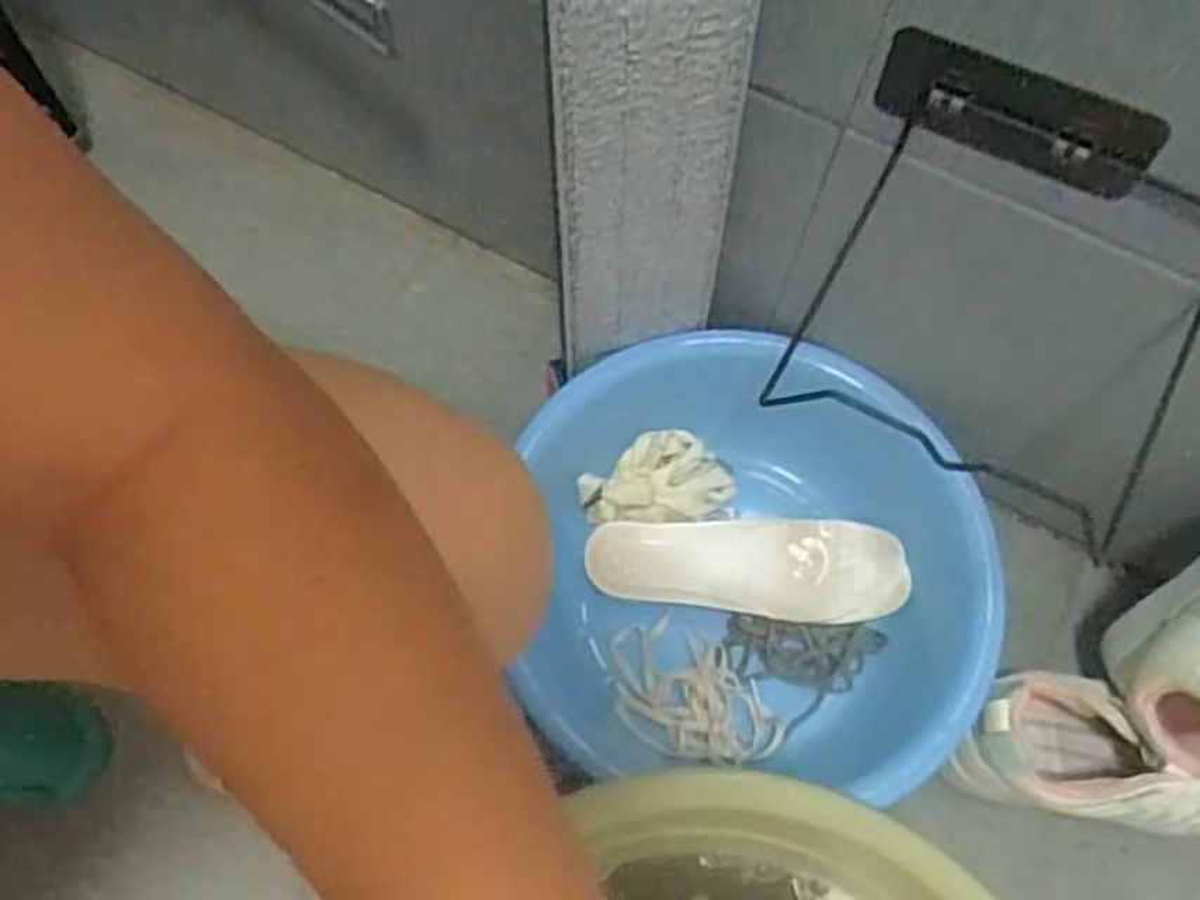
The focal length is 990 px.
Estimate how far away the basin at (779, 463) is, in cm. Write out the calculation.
Edges: (508, 669), (996, 666)
True span ≈ 35.2 cm
Span in pixels = √((996 - 508)² + (669 - 666)²) = 488 px
Depth = focal length × true span / span in pixels = 990 × 35.2 / 488 = 71.4 cm
